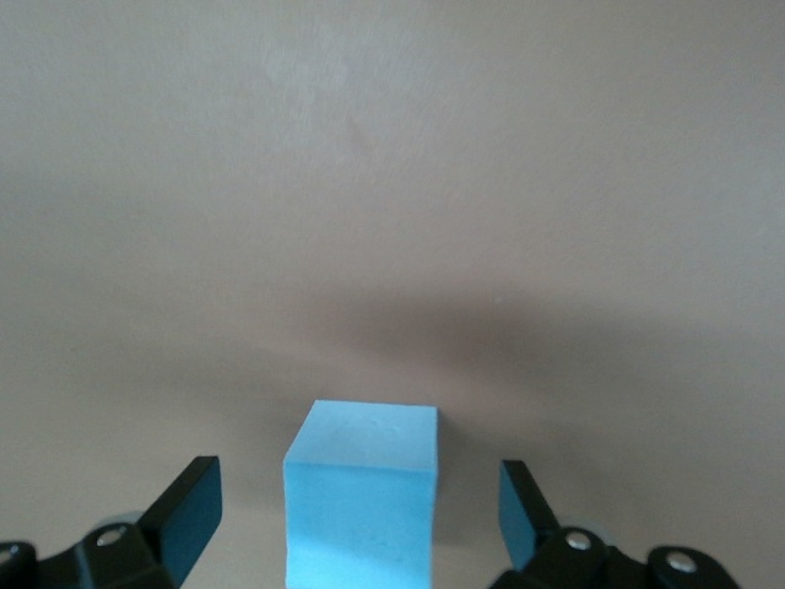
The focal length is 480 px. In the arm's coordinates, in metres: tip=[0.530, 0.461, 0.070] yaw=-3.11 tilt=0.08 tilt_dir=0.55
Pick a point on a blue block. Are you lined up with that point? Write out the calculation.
Blue block: at (361, 466)
Going straight down, the gripper lands at: (383, 392)
Offset right in the image ≈ -0.002 m
Offset up in the image ≈ -0.007 m
Image right, in the arm's axes = (cos(yaw), sin(yaw)) = (cos(-3.11), sin(-3.11)) = (-1.000, -0.032)
Image up, in the arm's axes = (-sin(yaw), cos(yaw)) = (0.032, -1.000)
Move = offset right * image right + offset up * image up = -0.002 * (-1.000, -0.032) + (-0.007) * (0.032, -1.000) = (0.002, 0.007) m
New position = tip + move = (0.530, 0.461) + (0.002, 0.007) = (0.532, 0.468) m
Distance to move = sqrt(0.002^2 + 0.007^2) = 0.007 m
Lined up (within 0.02 m)? 0.007 < 0.02, so yes
